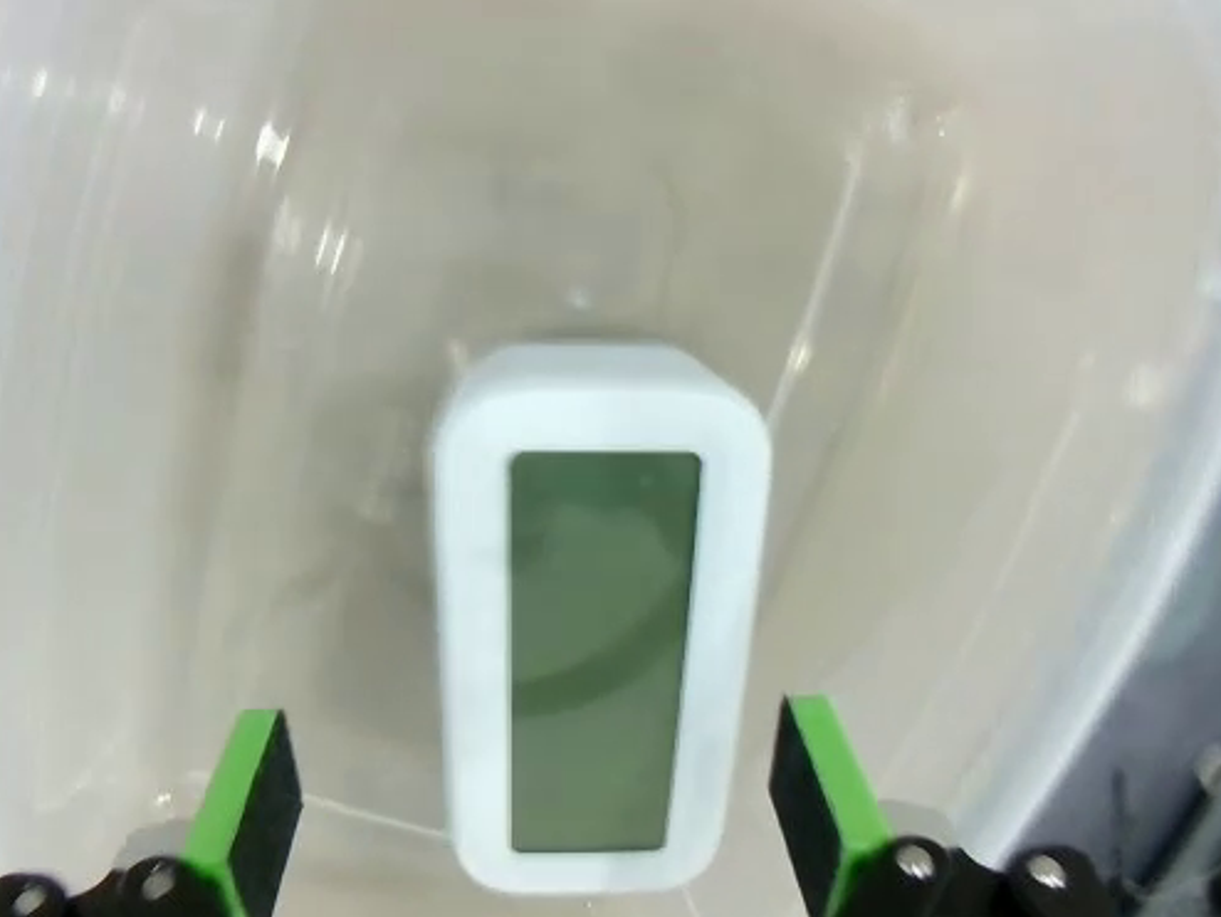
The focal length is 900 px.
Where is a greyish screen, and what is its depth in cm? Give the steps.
Pixel: (601, 614)
Endpoints: (510, 651), (685, 651)
Apparent size = 685 - 510 = 175 px
Actual size ≈ 4.0 cm
Distance from the camera = focal length * actual size / apparent size = 900 * 4.0 / 175 = 20.6 cm
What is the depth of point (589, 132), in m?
0.204
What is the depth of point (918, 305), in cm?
21.8
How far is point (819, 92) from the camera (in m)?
0.200
